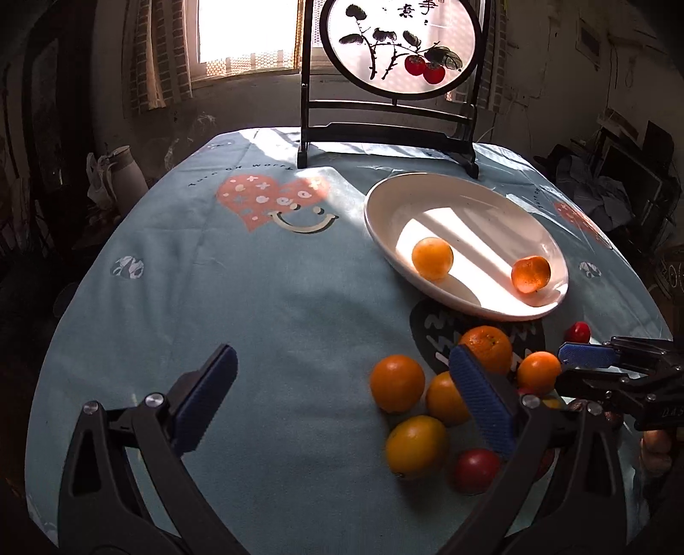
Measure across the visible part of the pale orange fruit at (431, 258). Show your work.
Real size: about 4.0 cm
Edges: (412, 248), (451, 268)
Size in pixels = sqrt((451 - 412)^2 + (268 - 248)^2) = 44 px
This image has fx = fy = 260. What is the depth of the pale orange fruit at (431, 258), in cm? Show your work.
Distance from the camera = focal length * real size / size in pixels = 260 * 4.0 / 44 = 23.6 cm
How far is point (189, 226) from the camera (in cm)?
27.4
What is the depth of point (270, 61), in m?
0.78
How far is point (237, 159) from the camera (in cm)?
43.8
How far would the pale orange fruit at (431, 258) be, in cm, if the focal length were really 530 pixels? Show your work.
Distance from the camera = focal length * real size / size in pixels = 530 * 4.0 / 44 = 48.2 cm
